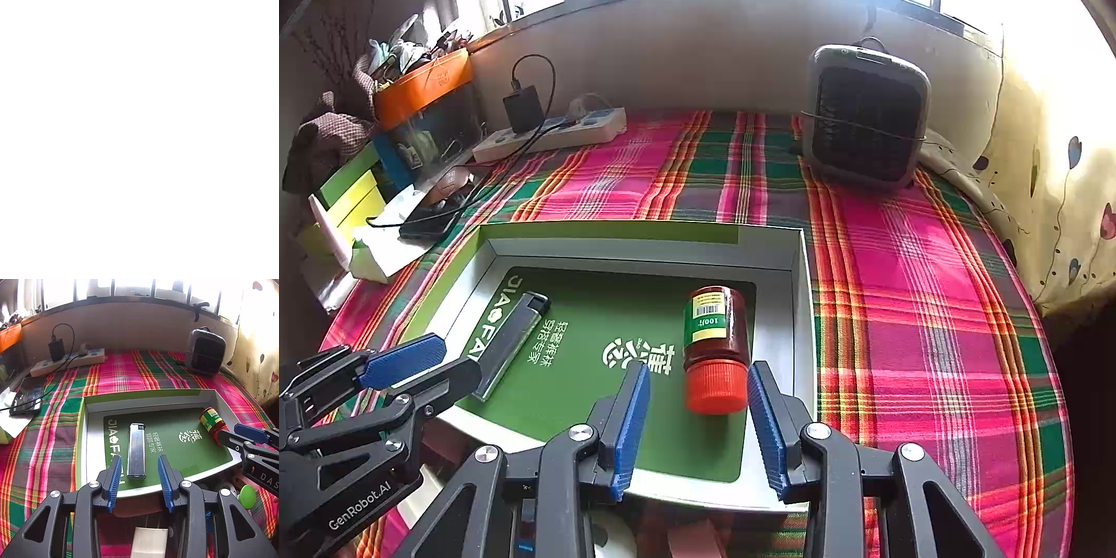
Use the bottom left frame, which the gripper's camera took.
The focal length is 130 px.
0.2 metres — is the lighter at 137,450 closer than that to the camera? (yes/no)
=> Yes.
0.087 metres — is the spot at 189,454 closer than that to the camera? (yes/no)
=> No.
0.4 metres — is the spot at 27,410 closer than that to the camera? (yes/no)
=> Yes.
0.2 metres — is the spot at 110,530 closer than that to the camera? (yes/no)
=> Yes.
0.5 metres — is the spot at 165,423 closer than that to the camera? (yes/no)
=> Yes.
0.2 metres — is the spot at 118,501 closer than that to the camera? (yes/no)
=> Yes.
